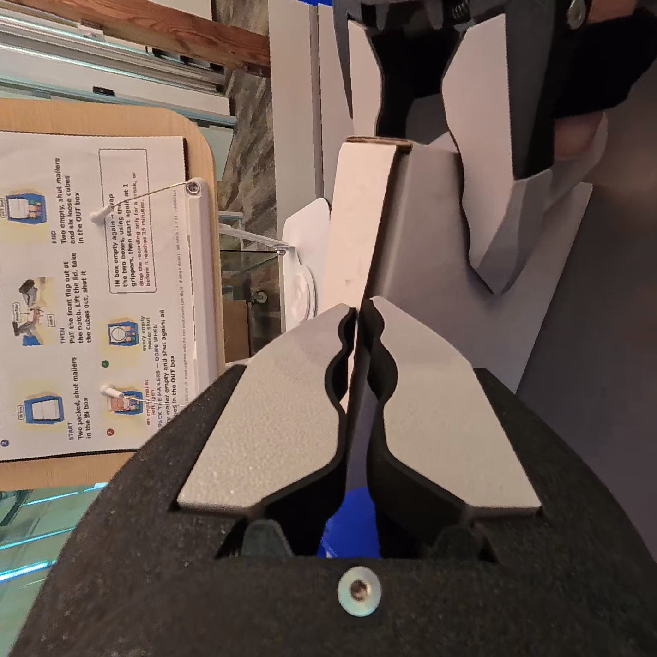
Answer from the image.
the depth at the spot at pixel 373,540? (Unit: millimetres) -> 209
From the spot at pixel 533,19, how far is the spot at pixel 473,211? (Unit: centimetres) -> 5.4
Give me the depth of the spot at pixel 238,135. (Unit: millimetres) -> 3927
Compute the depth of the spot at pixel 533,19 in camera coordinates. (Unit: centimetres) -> 8.3
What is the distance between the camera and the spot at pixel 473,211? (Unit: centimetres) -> 12.6
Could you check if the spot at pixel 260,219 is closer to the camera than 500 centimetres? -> Yes.
